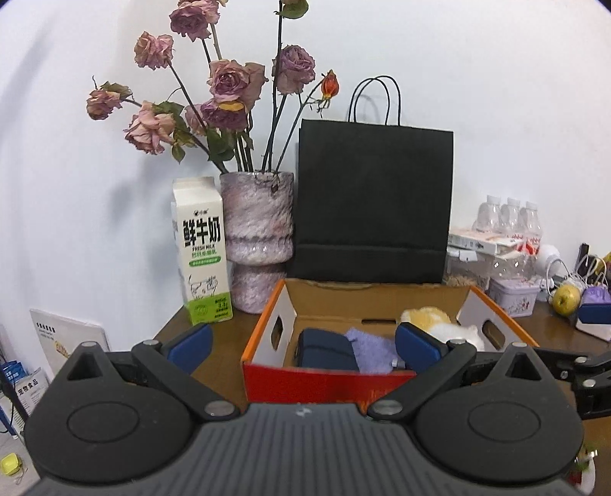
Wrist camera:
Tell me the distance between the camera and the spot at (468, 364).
Approx. 78 millimetres.
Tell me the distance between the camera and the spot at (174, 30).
Approx. 250 millimetres.
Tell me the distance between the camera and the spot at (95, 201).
Approx. 563 millimetres.
